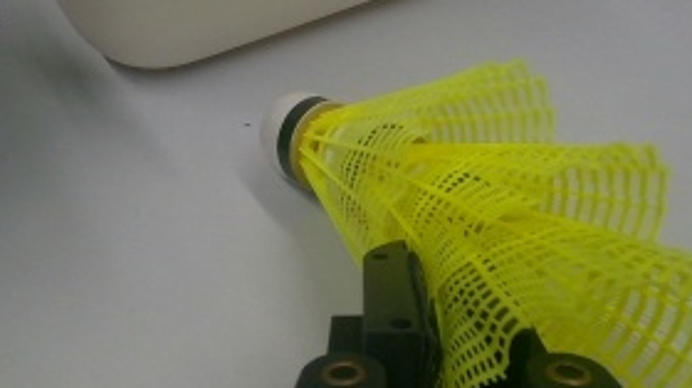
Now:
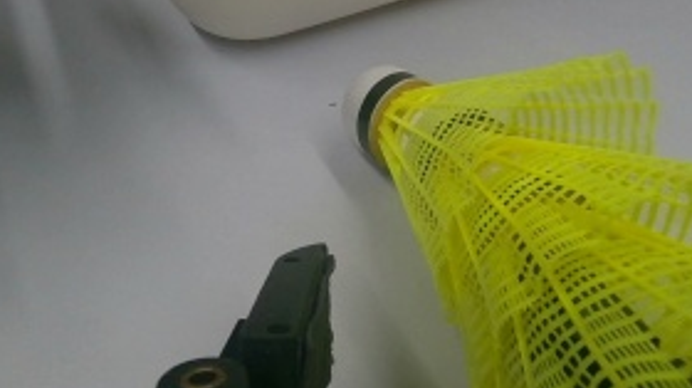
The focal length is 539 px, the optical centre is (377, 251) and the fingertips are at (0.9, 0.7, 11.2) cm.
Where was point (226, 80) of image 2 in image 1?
[142, 109]
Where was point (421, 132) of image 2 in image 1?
[345, 143]
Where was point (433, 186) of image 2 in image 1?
[363, 189]
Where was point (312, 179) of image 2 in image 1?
[235, 201]
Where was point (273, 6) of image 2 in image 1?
[182, 34]
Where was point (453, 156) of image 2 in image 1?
[380, 161]
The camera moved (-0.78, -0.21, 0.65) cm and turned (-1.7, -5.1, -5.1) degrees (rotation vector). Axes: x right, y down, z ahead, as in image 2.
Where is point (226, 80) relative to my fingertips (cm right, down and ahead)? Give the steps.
In image 1: (142, 109)
Lens distortion: small
Corrected for the turn = (142, 109) rotated by (1.7, 5.1, 5.1) degrees = (209, 79)
Shift in x = 209 − 226 = -17 px
Pixels from centre = 209 − 377 = -168 px
Depth = (focal length × move right − pixels from centre × move ahead) / shift = (539 × (-0.78) − (-168) × 0.65) / (-17) = (-420.42 − (-109.2)) / (-17) = -311.22 / (-17) = 18.3 cm
Right of the camera = (x − centre x) × depth / focal length = (226 − 377) × 18.3 / 539 = -5.1 cm
Down from the camera = (y − centre y) × depth / focal length = (80 − 251) × 18.3 / 539 = -5.8 cm
Offset = (right, down, depth) − fingertips = (-5.1, -5.8, 18.3) − (0.9, 0.7, 11.2) = (-6.0, -6.5, 7.1) cm
Between the fingers? no
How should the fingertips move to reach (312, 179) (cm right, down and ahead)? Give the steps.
In image 1: (235, 201)
Lens distortion: small
Corrected for the turn = (235, 201) rotated by (1.7, 5.1, 5.1) degrees = (290, 176)
Shift in x = 290 − 312 = -22 px
Pixels from centre = 290 − 377 = -87 px
Depth = (focal length × move right − pixels from centre × move ahead) / shift = (539 × (-0.78) − (-87) × 0.65) / (-22) = (-420.42 − (-56.55)) / (-22) = -363.87 / (-22) = 16.5 cm
Right of the camera = (x − centre x) × depth / focal length = (312 − 377) × 16.5 / 539 = -2.0 cm
Down from the camera = (y − centre y) × depth / focal length = (179 − 251) × 16.5 / 539 = -2.2 cm
Offset = (right, down, depth) − fingertips = (-2.0, -2.2, 16.5) − (0.9, 0.7, 11.2) = (-2.9, -2.9, 5.3) cm
Between the fingers? no
